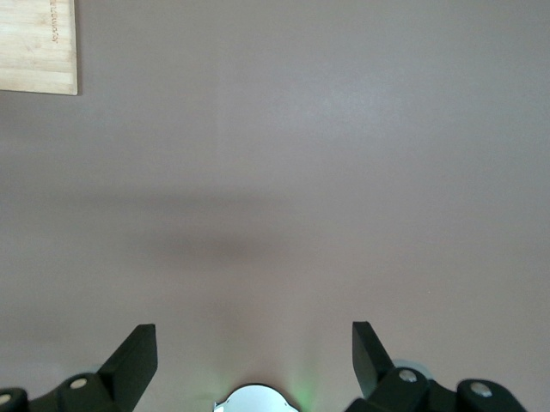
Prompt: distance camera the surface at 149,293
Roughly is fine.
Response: 0.69 m

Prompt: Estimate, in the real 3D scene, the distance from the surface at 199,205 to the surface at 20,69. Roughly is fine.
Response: 0.40 m

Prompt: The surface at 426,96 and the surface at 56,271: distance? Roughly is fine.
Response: 0.81 m

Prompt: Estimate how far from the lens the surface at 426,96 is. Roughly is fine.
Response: 0.59 m

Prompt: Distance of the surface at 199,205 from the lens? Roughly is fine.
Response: 0.65 m

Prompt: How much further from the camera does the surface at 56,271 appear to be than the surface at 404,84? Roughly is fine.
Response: 0.10 m

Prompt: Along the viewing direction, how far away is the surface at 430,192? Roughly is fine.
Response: 0.62 m

